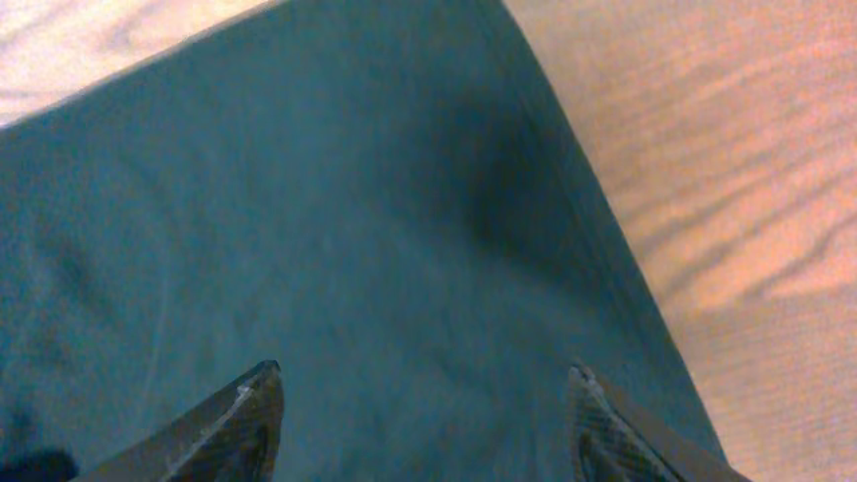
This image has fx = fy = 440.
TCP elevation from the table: 133mm.
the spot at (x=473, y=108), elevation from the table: 0mm.
